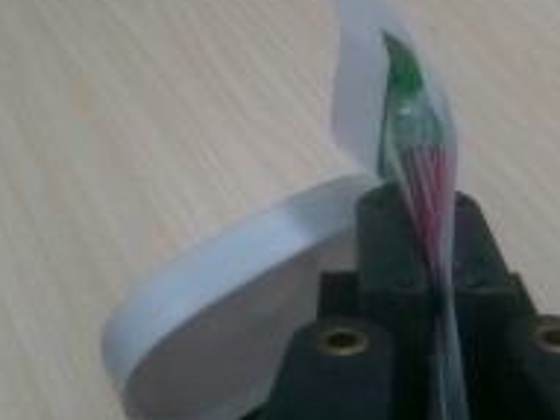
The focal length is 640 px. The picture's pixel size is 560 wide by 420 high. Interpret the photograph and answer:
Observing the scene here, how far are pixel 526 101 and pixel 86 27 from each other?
0.867 ft

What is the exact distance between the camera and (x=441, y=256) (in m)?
0.09

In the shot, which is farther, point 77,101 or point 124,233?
point 77,101

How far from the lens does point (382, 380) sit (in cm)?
6.4

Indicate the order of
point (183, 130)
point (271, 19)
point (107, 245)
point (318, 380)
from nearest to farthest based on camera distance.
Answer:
point (318, 380), point (107, 245), point (183, 130), point (271, 19)

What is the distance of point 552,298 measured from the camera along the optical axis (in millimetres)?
297

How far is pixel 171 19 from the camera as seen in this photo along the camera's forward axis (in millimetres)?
394

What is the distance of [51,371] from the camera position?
28.8cm

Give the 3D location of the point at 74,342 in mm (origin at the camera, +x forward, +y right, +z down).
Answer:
(294, -90, 58)

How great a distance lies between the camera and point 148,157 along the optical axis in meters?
0.34

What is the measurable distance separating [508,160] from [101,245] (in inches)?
8.50

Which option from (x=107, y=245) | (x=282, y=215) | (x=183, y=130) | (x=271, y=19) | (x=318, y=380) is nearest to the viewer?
(x=318, y=380)

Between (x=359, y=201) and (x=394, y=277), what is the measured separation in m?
0.02

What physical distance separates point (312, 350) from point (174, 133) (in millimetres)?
293

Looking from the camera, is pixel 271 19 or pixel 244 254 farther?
pixel 271 19

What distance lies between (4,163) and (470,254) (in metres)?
0.31

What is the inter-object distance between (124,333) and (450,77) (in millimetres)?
299

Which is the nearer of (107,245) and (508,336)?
(508,336)

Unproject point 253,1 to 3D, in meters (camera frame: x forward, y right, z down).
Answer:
(0.401, -0.016, -0.131)

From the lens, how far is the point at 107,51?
38.1 centimetres

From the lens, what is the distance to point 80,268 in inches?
12.29

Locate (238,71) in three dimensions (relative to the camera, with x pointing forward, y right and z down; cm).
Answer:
(37.2, -2.3, -8.0)

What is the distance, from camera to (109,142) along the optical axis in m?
0.35
